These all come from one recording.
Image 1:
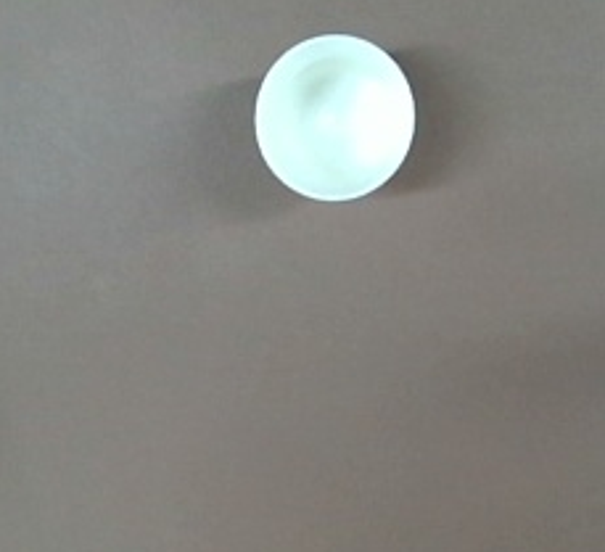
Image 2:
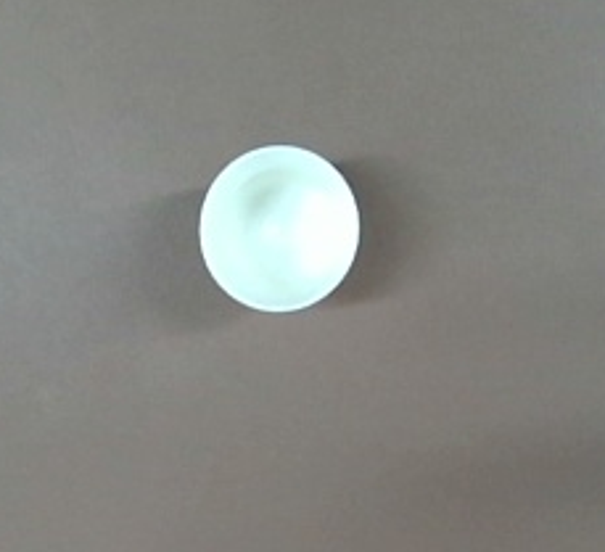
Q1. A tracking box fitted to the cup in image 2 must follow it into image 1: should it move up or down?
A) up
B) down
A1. A

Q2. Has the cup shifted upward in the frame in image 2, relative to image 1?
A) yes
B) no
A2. B

